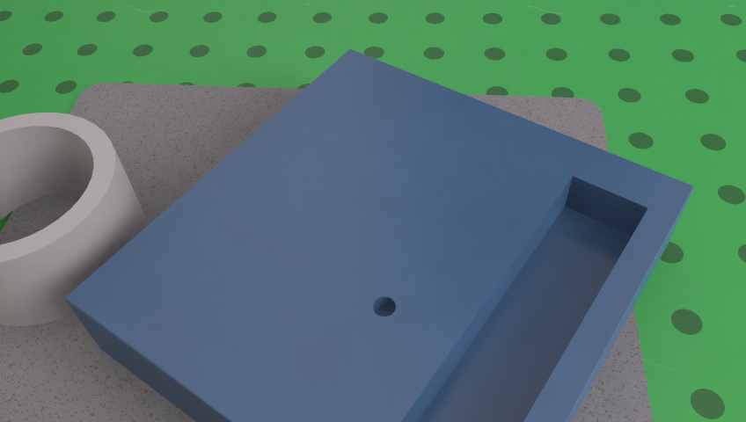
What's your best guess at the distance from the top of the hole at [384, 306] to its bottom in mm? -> approximately 6 millimeters
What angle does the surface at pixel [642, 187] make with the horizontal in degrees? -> approximately 0 deg
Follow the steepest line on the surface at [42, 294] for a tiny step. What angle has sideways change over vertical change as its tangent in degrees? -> approximately 0 deg
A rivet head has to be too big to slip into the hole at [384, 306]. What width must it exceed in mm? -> approximately 9 millimeters
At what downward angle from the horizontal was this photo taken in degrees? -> approximately 50 deg
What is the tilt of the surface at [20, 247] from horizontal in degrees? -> approximately 0 deg
